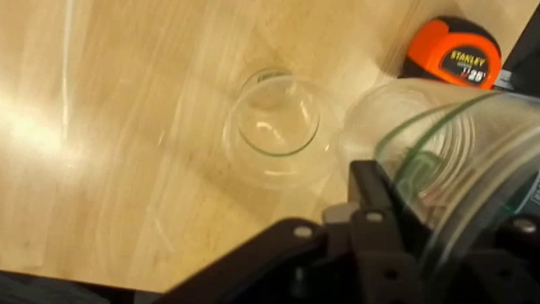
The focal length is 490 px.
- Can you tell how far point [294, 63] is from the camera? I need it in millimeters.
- It's roughly 451 millimeters from the lens.
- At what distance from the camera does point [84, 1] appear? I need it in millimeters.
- I'd say 411 millimeters.
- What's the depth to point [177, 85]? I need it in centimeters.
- 45 centimeters, roughly.
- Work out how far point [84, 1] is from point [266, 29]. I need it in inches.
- Best guess: 6 inches.
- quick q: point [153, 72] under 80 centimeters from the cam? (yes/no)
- yes
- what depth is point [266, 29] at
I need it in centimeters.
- I'd say 44 centimeters.
